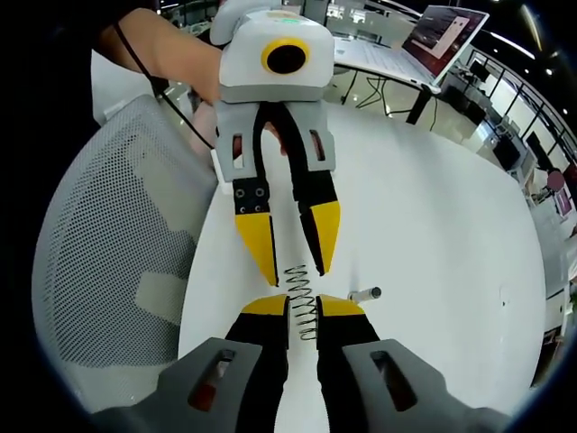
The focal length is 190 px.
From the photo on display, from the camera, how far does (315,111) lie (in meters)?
0.13

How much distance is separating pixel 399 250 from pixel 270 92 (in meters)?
0.24

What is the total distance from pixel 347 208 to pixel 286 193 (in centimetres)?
8.8

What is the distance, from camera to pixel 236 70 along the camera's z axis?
3.42 inches

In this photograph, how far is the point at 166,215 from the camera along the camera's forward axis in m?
0.19

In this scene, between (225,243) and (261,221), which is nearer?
(261,221)

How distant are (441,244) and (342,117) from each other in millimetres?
326

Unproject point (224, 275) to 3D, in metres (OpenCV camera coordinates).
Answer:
(-0.082, 0.071, 0.202)

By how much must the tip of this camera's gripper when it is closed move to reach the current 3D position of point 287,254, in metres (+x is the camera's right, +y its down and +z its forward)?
(-0.015, -0.014, 0.096)

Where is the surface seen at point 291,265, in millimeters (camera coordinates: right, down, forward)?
(-6, 60, 216)

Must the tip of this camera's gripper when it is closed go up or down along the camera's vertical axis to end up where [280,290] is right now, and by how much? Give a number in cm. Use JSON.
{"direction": "down", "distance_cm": 2.3}

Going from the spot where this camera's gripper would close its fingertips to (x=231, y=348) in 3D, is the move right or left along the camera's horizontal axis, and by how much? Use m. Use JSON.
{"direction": "left", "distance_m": 0.027}

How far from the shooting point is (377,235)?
24.3 centimetres

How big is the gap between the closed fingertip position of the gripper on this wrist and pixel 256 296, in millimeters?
88

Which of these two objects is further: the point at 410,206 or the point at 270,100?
the point at 410,206

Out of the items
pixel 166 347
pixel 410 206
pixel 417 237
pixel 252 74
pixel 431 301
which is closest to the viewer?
pixel 252 74

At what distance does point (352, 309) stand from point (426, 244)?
0.23 metres

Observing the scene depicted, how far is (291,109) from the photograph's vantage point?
0.420 feet

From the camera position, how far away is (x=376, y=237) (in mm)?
241

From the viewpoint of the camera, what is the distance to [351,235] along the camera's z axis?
24.0cm

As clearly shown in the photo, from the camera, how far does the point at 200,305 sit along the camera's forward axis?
181mm

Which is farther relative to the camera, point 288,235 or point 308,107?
point 288,235

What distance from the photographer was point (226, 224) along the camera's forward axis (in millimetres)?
233

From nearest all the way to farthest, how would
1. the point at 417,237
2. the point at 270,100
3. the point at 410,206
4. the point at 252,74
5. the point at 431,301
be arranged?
the point at 252,74, the point at 270,100, the point at 431,301, the point at 417,237, the point at 410,206

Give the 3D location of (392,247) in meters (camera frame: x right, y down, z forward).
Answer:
(0.131, 0.046, 0.236)

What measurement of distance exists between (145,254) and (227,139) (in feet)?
0.54

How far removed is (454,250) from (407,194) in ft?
0.44
